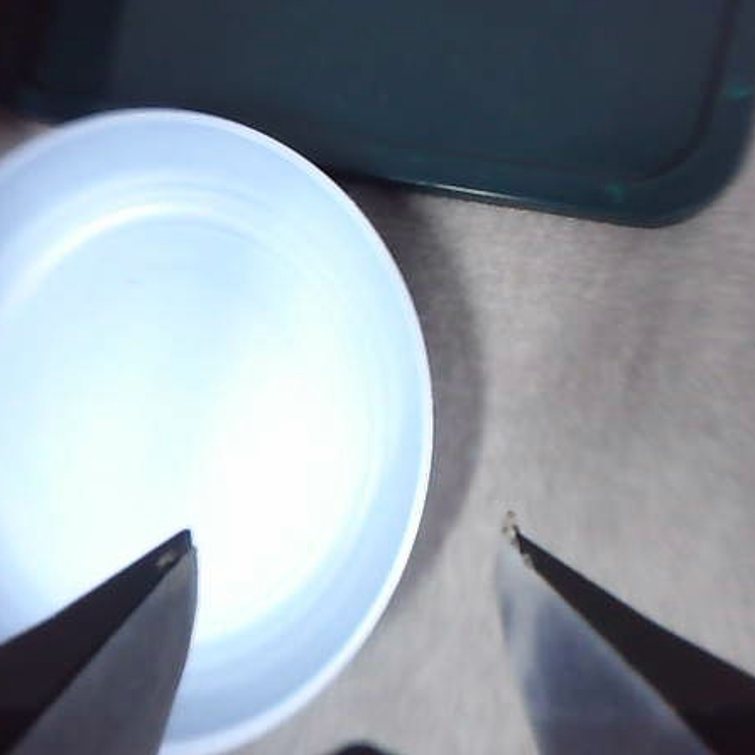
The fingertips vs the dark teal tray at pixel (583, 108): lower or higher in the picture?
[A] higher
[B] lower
B

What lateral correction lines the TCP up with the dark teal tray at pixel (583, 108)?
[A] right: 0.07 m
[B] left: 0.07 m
A

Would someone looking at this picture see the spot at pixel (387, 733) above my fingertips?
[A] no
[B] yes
A

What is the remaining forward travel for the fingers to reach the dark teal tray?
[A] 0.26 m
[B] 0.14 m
B

